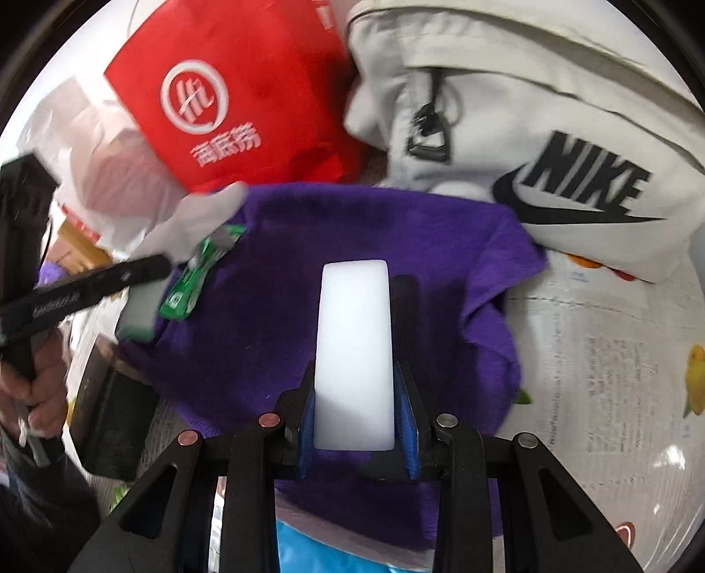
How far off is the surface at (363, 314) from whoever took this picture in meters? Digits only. 0.116
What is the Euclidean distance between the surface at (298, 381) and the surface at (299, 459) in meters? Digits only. 0.104
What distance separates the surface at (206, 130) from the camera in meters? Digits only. 0.202
